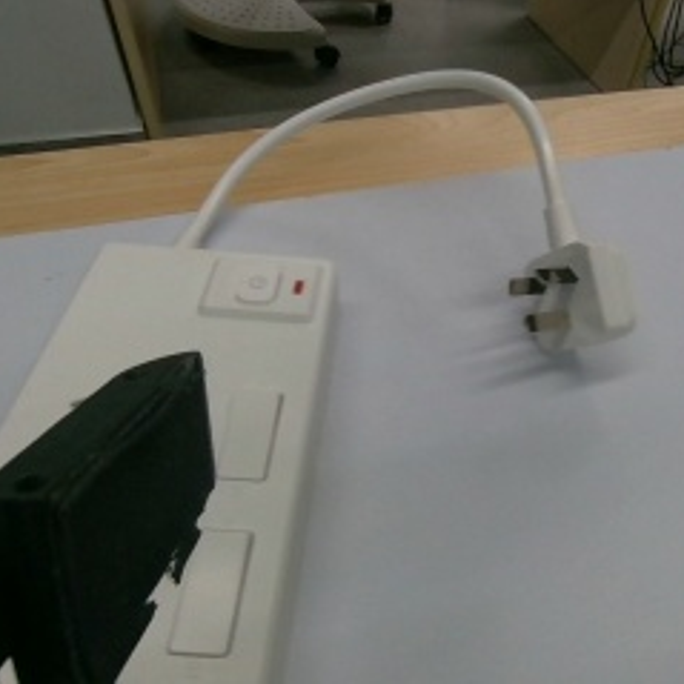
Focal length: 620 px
[request] To slide the plug away from the power strip, which way do I push it, left or right, from the camera's view?
(1) left (2) right
[reply] (2)
[request] Would a robot that believes the power strip is further right than the plug in this view be mistaken?
(1) no (2) yes
[reply] (2)
